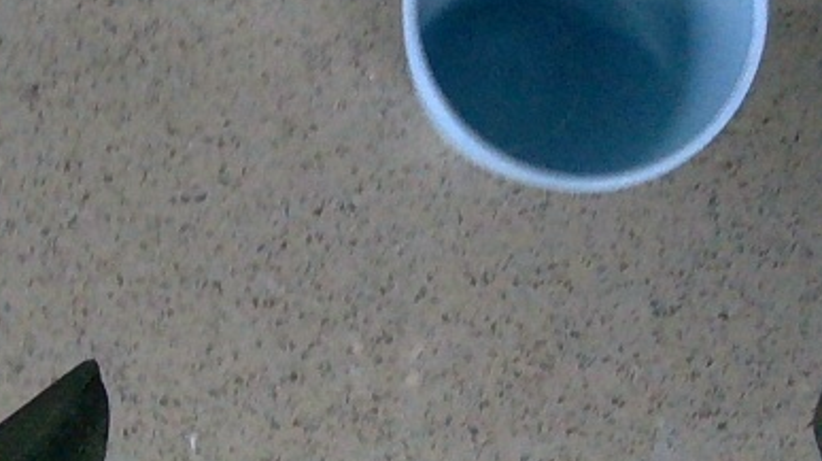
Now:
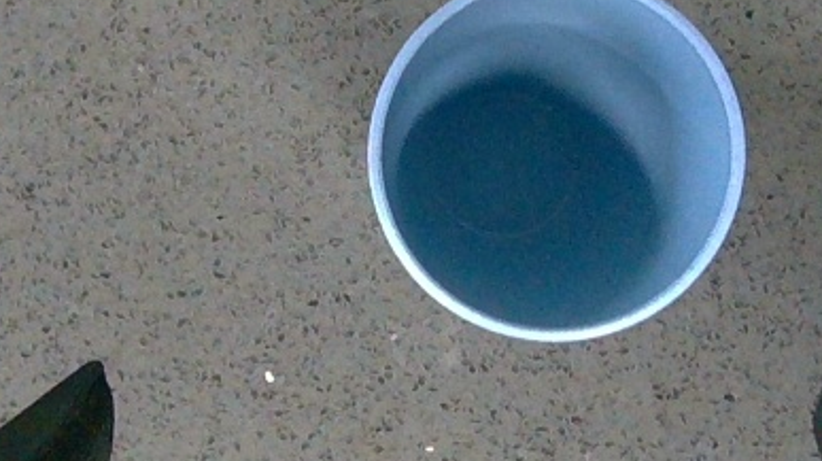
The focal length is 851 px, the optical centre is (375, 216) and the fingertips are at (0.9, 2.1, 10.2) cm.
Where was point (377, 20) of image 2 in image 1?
out of view
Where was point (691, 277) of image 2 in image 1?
[694, 147]
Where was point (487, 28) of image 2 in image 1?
out of view
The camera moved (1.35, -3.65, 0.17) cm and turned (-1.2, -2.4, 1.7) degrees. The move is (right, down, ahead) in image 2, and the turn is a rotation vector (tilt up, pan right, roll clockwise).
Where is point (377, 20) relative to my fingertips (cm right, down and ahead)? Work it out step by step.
Match in image 1: out of view, so can't triangulate
Estimated depth: about 28.1 cm
Right of the camera = (x - centre x) * depth / focal length = (377 - 375) * 28.1 / 851 = 0.1 cm
Down from the camera = (y - centre y) * depth / focal length = (20 - 216) * 28.1 / 851 = -6.5 cm
Offset = (right, down, depth) - fingertips = (0.1, -6.5, 28.1) - (0.9, 2.1, 10.2) = (-0.8, -8.6, 17.9) cm
Would closing now pinch that exact spot? no
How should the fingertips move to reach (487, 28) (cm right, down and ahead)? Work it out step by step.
Match in image 1: out of view, so can't triangulate
Estimated depth: about 20.6 cm
Right of the camera = (x - centre x) * depth / focal length = (487 - 375) * 20.6 / 851 = 2.7 cm
Down from the camera = (y - centre y) * depth / focal length = (28 - 216) * 20.6 / 851 = -4.6 cm
Offset = (right, down, depth) - fingertips = (2.7, -4.6, 20.6) - (0.9, 2.1, 10.2) = (1.8, -6.7, 10.4) cm
Would closing now pinch that exact spot? no
